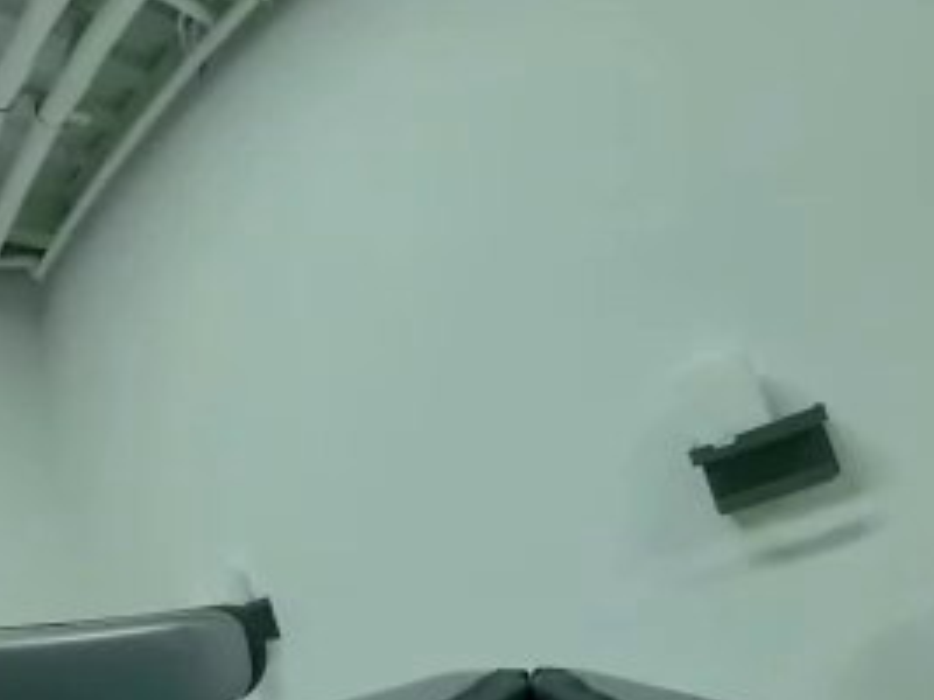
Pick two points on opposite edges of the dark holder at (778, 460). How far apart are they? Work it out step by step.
Real size ≈ 17.4 cm
Edges: (710, 483), (832, 439)
Size in the image = √((832 − 710)² + (483 − 439)²) = 130 px
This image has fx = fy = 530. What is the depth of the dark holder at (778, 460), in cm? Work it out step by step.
Distance = focal length × real size ÷ size in the image = 530 × 17.4 ÷ 130 = 70.9 cm
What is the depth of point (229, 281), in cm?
115.8
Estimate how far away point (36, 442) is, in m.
1.654
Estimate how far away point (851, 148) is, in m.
0.623
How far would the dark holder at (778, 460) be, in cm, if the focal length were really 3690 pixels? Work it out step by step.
Distance = focal length × real size ÷ size in the image = 3690 × 17.4 ÷ 130 = 493.9 cm
